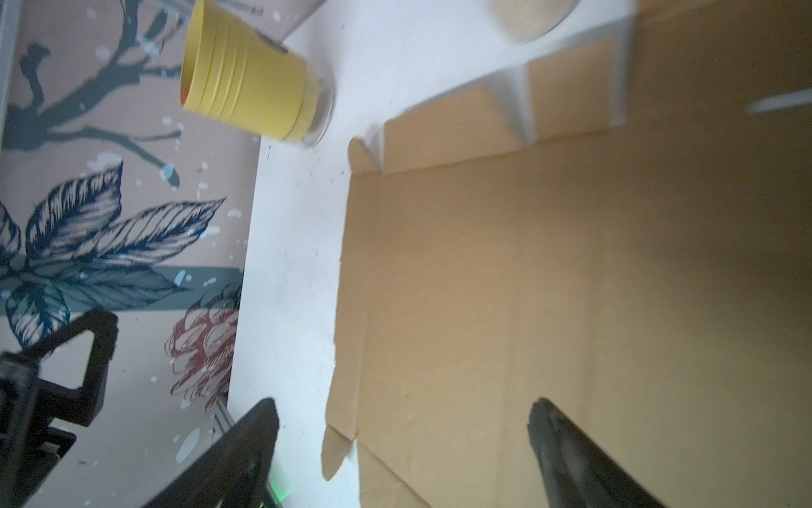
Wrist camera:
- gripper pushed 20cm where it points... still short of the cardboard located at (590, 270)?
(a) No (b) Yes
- a
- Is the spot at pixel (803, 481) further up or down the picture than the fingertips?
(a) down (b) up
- a
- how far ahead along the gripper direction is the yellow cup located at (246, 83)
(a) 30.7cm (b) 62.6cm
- a
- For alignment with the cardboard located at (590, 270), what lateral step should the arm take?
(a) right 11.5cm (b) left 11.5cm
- a
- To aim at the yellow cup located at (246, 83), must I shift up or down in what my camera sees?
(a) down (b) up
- b
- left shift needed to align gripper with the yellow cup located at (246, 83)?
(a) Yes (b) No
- a
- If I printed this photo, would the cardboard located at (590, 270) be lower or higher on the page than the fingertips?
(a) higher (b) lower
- a
